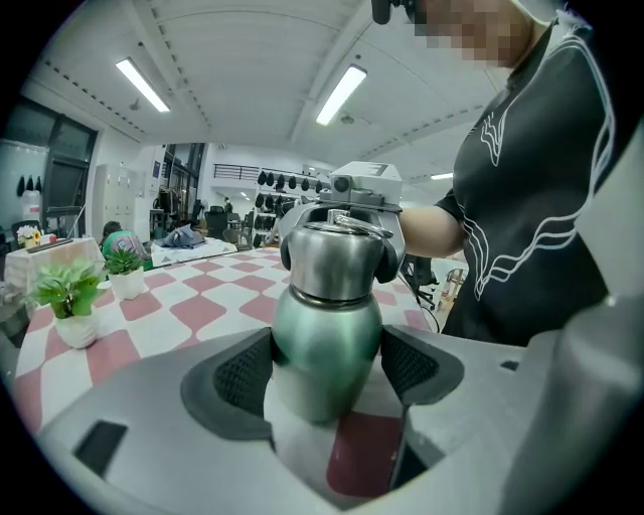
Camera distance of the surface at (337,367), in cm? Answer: I'd estimate 6.4 cm.
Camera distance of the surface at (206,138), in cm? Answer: I'd estimate 230.8 cm.
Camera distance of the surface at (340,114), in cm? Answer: I'd estimate 199.2 cm.
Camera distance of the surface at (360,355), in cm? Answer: I'd estimate 6.7 cm.
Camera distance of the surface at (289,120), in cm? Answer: I'd estimate 226.4 cm.
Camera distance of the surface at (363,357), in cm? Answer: I'd estimate 6.8 cm.
